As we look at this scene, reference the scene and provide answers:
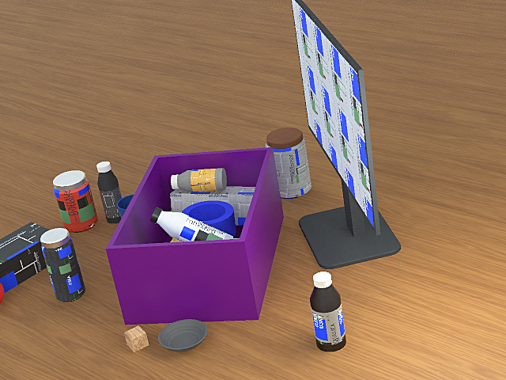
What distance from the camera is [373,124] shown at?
8.273 ft

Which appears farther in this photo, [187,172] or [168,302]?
[187,172]

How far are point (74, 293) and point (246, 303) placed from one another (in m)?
0.378

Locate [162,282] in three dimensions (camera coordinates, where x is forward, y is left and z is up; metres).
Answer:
(1.833, 0.167, -0.170)

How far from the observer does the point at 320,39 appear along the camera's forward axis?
1.866 metres

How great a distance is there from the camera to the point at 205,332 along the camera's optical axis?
5.913 ft

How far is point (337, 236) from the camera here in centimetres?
204.4

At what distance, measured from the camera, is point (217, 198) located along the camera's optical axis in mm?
2072

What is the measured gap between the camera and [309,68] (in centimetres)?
204.5

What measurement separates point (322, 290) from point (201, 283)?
10.11 inches

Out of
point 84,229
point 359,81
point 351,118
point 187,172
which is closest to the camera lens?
point 359,81

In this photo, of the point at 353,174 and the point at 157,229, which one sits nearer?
the point at 353,174

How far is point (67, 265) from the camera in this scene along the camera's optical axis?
6.416 ft

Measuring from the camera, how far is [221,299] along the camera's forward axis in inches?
72.11

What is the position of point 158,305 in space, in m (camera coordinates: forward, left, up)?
(1.860, 0.177, -0.217)

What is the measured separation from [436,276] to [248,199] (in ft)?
1.395

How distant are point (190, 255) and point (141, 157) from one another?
2.667ft

